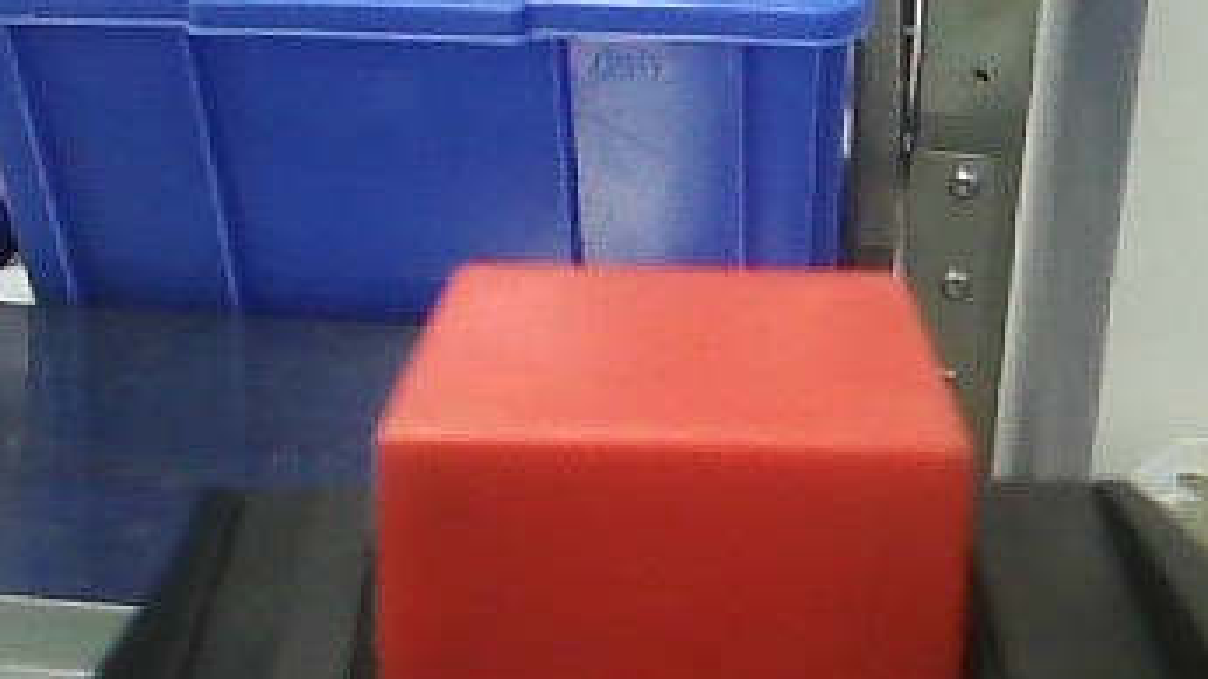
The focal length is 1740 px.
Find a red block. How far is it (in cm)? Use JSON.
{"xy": [677, 491], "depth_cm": 8.9}
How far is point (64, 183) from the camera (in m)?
0.655
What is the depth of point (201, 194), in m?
0.651
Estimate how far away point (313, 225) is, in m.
0.655
